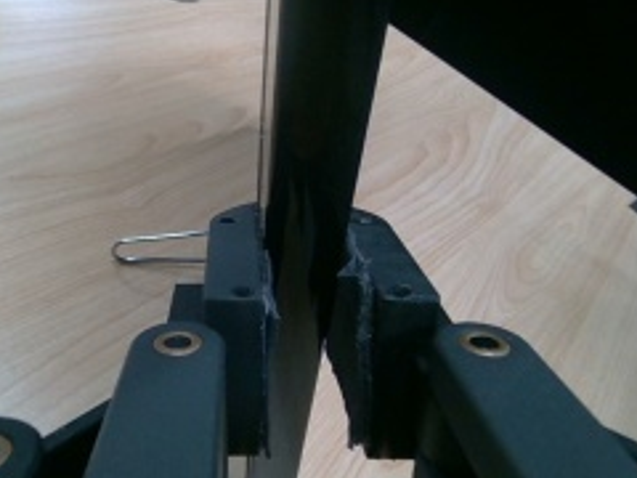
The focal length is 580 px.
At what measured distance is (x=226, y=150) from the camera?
374 mm

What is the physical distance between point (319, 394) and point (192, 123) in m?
0.203

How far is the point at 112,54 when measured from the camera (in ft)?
1.296

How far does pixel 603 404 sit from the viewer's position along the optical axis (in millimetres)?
362

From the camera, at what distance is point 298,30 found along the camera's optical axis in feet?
0.243

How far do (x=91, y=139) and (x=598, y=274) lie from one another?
1.260 ft

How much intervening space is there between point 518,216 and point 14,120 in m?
0.376

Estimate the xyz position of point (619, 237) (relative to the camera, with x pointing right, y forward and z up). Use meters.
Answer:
(0.254, 0.532, 0.001)

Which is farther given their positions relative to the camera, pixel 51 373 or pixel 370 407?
pixel 51 373

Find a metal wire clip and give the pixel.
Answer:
(155, 245)

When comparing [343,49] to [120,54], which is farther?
[120,54]

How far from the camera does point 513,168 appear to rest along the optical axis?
54.3 cm

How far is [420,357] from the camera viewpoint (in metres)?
0.082

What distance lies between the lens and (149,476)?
5.1 cm

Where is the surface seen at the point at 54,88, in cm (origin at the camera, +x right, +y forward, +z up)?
(-16.5, 34.0, 9.4)

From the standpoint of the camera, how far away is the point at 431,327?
83 mm

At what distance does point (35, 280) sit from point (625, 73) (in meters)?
0.766

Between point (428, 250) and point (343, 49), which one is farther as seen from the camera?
point (428, 250)
